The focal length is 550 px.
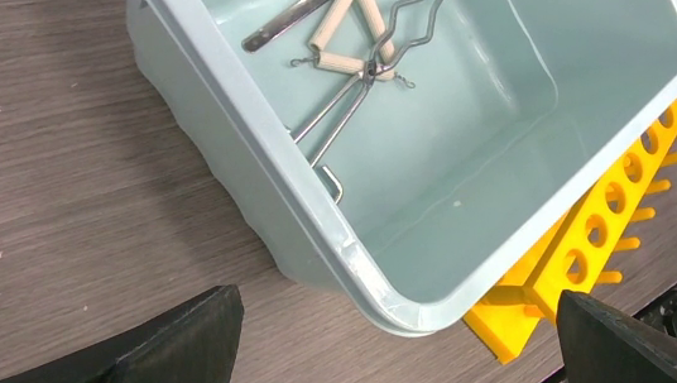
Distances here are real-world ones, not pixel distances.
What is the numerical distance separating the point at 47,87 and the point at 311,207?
187 millimetres

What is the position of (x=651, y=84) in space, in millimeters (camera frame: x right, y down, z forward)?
(191, -66, 316)

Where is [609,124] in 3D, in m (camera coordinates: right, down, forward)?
(0.153, -0.038, 0.294)

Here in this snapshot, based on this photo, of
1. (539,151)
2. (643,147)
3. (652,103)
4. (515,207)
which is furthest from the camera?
(643,147)

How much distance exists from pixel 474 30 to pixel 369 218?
18.1cm

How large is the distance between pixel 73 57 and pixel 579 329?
0.292 m

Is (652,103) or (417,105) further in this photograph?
(417,105)

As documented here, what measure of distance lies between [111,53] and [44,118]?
5.0 cm

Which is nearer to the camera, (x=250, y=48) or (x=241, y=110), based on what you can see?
(x=241, y=110)

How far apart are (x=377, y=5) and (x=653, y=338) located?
1.137 ft

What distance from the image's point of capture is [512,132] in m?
0.418

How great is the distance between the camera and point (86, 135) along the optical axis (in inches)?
12.10

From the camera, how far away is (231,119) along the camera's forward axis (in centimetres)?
19.4

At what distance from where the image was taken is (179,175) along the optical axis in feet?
1.060

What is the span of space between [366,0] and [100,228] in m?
0.222

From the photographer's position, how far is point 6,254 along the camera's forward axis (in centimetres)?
28.2

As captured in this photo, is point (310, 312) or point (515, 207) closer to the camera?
point (515, 207)

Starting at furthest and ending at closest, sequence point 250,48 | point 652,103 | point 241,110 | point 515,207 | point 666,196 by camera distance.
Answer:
point 666,196 > point 250,48 > point 652,103 > point 515,207 > point 241,110

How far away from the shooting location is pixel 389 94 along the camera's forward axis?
39.0cm

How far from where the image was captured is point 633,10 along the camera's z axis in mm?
339

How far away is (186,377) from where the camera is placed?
0.375ft

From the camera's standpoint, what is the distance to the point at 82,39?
316 millimetres

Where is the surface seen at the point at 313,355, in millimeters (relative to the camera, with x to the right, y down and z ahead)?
(-15, 101, 335)
